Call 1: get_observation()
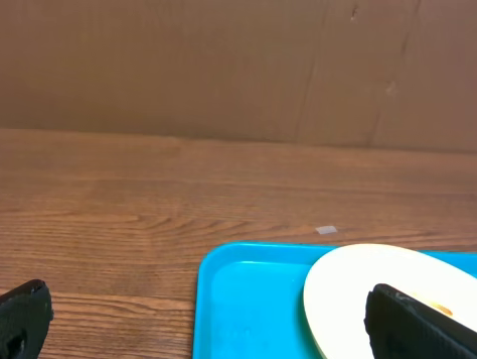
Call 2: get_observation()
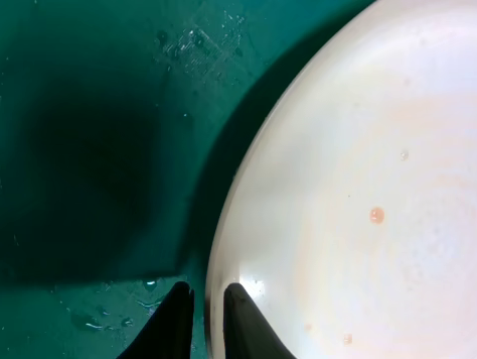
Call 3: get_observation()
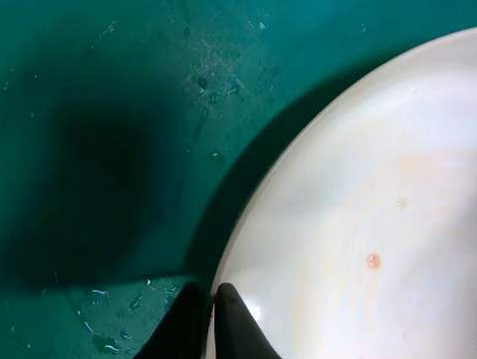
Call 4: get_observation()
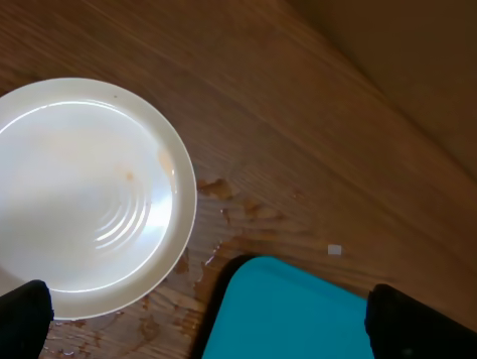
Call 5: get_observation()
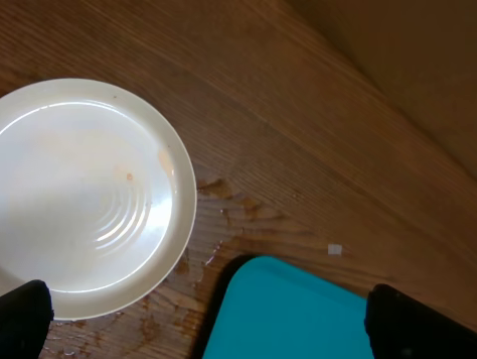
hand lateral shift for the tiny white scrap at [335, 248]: 16.5 centimeters to the right
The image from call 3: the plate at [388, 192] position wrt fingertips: 6.4 centimeters to the right, 1.9 centimeters up, 3.1 centimeters forward
